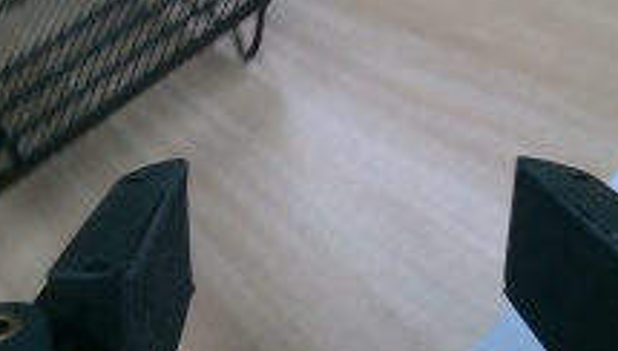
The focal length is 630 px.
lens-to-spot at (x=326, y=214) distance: 18.8 cm
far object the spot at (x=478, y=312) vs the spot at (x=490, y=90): the spot at (x=490, y=90)
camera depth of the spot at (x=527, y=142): 20.1 cm
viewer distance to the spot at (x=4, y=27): 24.0 cm
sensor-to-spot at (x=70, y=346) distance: 6.8 cm
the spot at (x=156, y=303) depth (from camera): 7.9 cm
